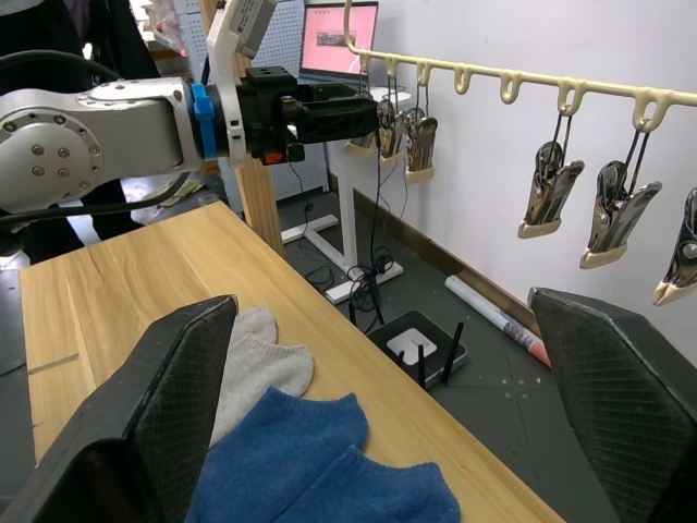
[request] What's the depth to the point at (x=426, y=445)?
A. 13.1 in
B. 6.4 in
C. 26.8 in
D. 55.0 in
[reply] A.
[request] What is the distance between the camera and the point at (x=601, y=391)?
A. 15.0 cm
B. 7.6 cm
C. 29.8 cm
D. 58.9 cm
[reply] B.
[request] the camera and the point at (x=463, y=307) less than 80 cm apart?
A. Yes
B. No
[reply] B.
